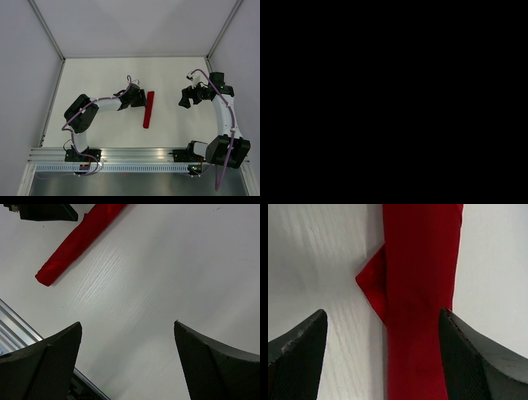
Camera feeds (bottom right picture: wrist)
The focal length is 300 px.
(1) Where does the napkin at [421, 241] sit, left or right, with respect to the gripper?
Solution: right
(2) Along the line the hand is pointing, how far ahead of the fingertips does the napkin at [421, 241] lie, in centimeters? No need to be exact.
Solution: 4 centimeters
